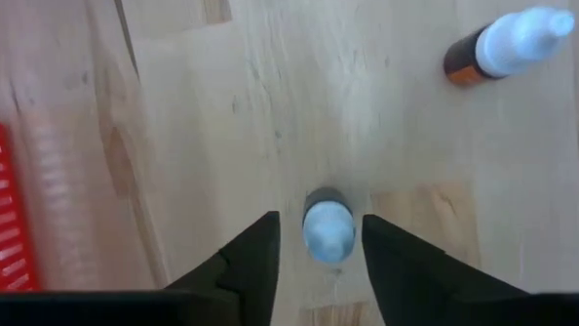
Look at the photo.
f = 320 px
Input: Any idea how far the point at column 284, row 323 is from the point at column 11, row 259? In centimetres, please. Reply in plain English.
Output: A straight line from the point at column 284, row 323 to the point at column 11, row 259 would be 12 centimetres long.
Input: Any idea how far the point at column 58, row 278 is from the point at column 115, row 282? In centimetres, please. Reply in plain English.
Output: A straight line from the point at column 58, row 278 to the point at column 115, row 282 would be 3 centimetres long.
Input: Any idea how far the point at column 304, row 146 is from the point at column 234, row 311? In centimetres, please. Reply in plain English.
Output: A straight line from the point at column 304, row 146 to the point at column 234, row 311 would be 9 centimetres long.
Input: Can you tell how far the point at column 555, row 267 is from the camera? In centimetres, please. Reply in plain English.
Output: Measured from the camera, the point at column 555, row 267 is 14 centimetres away.
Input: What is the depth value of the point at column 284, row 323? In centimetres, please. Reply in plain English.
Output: The distance between the lens and the point at column 284, row 323 is 14 centimetres.
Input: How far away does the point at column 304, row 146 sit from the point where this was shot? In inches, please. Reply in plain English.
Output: The point at column 304, row 146 is at a depth of 5 inches.
